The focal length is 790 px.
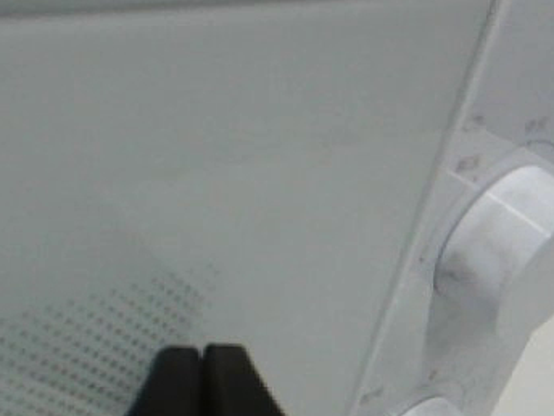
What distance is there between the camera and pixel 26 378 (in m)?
0.106

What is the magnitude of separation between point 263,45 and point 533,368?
1.257ft

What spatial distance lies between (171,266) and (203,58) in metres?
0.032

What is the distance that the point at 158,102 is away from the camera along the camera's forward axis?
0.096 meters

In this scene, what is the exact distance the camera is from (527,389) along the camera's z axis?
1.408 feet

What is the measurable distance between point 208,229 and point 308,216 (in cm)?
2.1

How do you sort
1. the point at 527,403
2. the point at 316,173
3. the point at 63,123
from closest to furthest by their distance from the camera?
the point at 63,123
the point at 316,173
the point at 527,403

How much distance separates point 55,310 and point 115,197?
1.7 centimetres

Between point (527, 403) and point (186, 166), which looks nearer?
point (186, 166)

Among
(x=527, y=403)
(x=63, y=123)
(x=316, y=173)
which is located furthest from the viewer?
(x=527, y=403)

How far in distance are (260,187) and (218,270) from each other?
0.015 metres

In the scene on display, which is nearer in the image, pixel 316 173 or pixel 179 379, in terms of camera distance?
pixel 179 379

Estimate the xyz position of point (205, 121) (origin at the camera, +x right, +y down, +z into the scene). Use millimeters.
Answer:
(-9, -11, 103)

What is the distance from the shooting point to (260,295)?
0.132 meters

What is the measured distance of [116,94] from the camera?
92 millimetres

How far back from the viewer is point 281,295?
137 mm

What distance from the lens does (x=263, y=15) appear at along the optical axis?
0.327 feet

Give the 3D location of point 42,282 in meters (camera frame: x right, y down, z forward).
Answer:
(-0.030, 0.010, 0.099)

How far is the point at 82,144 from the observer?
9.2 centimetres

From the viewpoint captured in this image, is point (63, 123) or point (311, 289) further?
point (311, 289)

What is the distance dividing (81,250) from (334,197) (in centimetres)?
4.7

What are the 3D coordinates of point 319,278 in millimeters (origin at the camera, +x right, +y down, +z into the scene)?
(7, 12, 142)

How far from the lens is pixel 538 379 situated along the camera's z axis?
0.436 m
